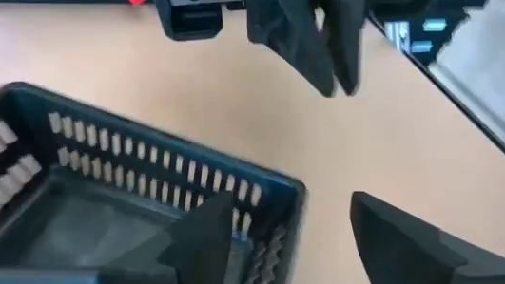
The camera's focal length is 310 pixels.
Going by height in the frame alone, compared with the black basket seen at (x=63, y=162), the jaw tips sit lower.
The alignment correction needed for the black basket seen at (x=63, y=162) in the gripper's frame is 5.9 inches left and 1.0 inches down.
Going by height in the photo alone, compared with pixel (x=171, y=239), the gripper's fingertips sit higher.
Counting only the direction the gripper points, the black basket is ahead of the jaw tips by 3.8 inches.
